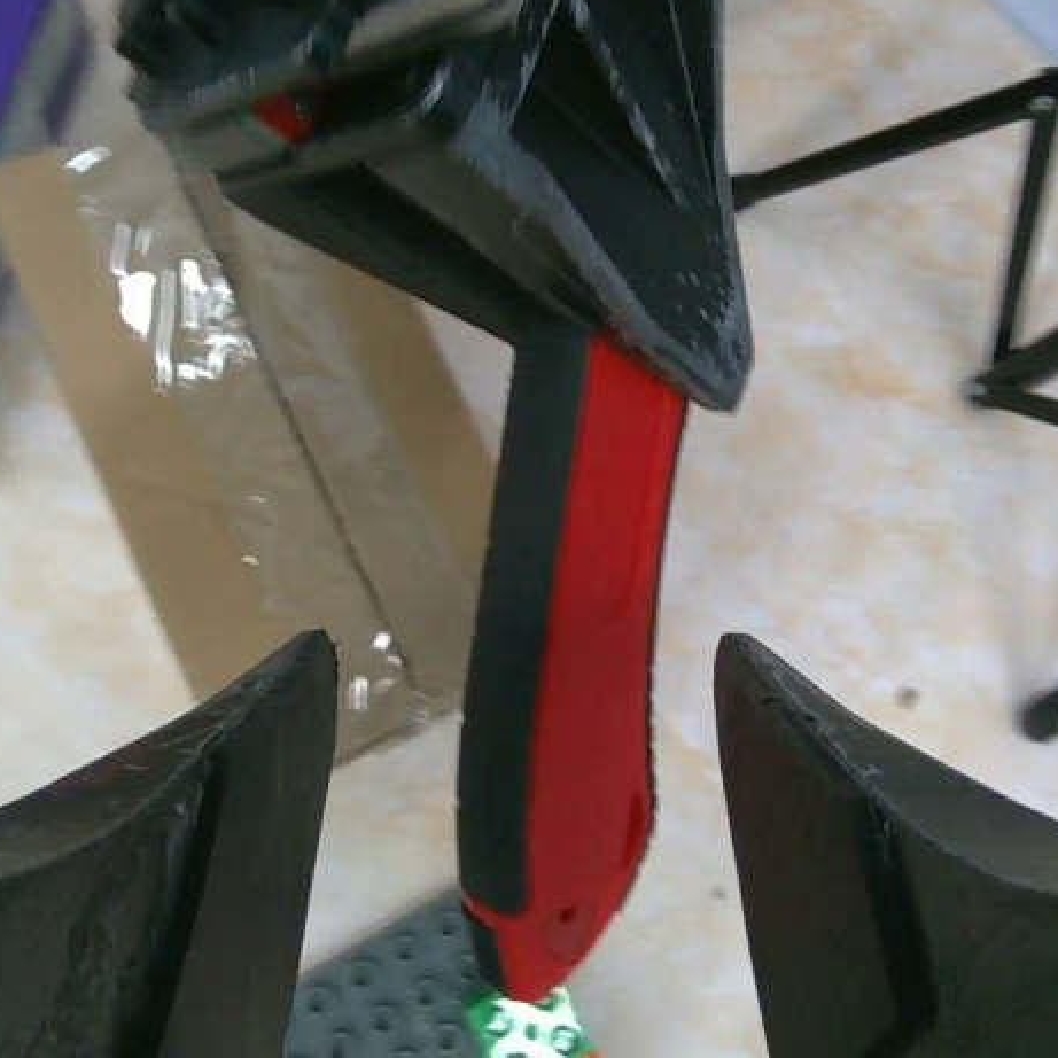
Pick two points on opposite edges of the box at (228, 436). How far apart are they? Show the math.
Real span: about 9.3 cm
Edge pixels: (106, 489), (435, 349)
Apparent span = sqrt((435 - 106)^2 + (489 - 349)^2) = 358 px
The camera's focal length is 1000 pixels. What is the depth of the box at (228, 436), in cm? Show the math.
Distance from the camera = focal length * real span / apparent span = 1000 * 9.3 / 358 = 26.0 cm
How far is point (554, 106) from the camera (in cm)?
12.3
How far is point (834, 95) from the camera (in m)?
0.505
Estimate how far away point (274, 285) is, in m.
0.264
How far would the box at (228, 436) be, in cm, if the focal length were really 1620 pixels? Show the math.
Distance from the camera = focal length * real span / apparent span = 1620 * 9.3 / 358 = 42.1 cm
